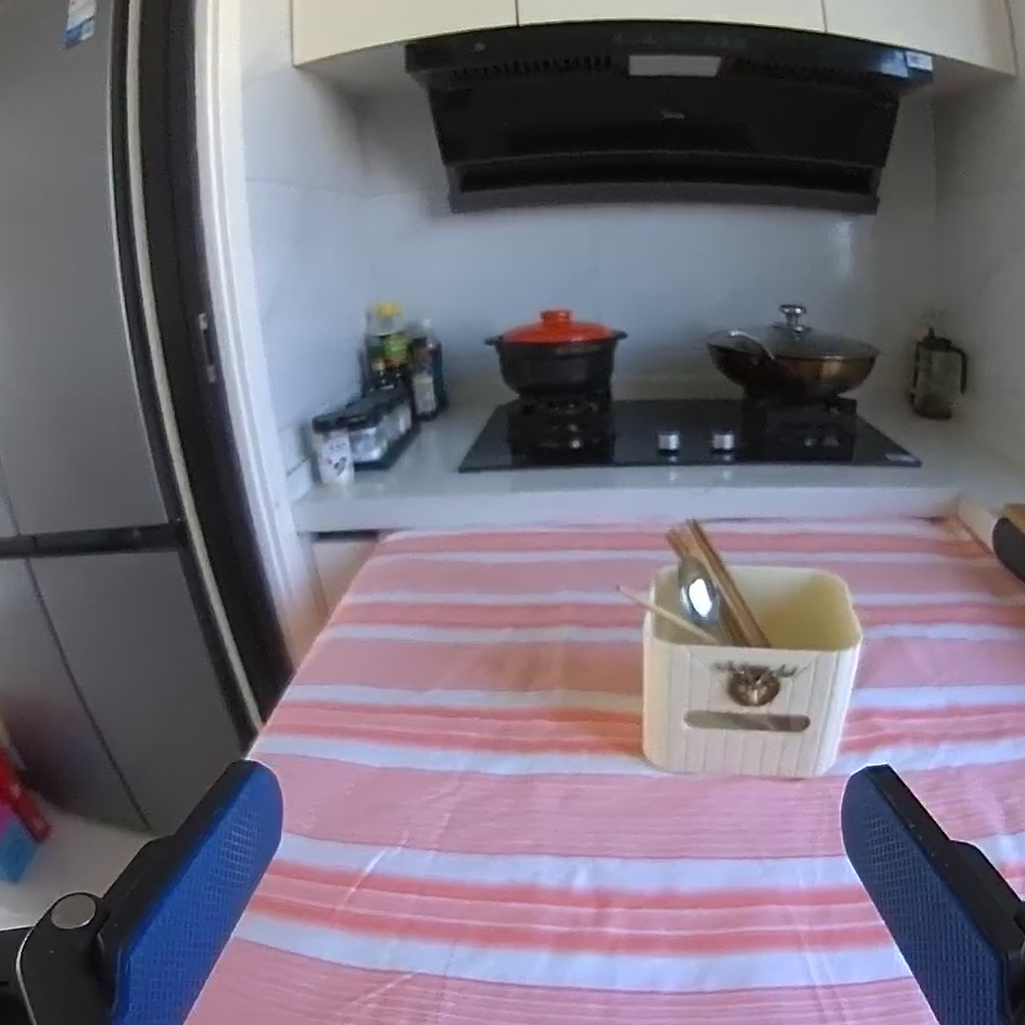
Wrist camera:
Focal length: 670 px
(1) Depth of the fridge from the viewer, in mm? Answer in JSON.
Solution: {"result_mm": 810}
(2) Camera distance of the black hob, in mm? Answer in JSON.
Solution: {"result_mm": 1131}
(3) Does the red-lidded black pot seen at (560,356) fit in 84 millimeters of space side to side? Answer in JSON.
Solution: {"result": false}
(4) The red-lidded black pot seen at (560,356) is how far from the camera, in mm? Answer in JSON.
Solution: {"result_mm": 1083}
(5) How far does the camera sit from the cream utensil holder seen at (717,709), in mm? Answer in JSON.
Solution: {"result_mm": 478}
